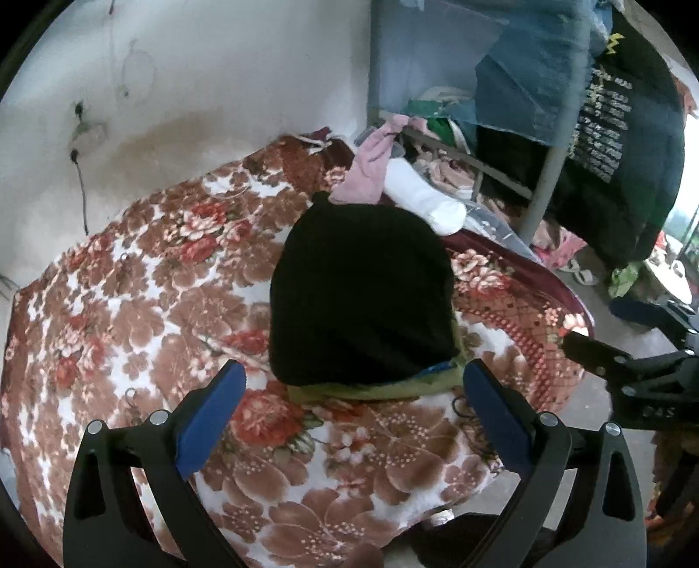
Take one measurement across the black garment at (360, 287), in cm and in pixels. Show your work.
True span ≈ 24.1 cm
Edge pixels: (270, 289), (453, 285)
Span in pixels = sqrt((453 - 270)^2 + (289 - 285)^2) = 183 px
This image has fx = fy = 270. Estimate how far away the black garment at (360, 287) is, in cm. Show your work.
Depth = focal length * true span / span in pixels = 270 * 24.1 / 183 = 35.6 cm
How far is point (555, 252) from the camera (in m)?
0.734
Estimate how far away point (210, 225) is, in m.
0.800
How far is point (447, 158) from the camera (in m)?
0.798
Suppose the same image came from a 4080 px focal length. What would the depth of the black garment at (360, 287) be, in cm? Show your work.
Depth = focal length * true span / span in pixels = 4080 * 24.1 / 183 = 537.3 cm
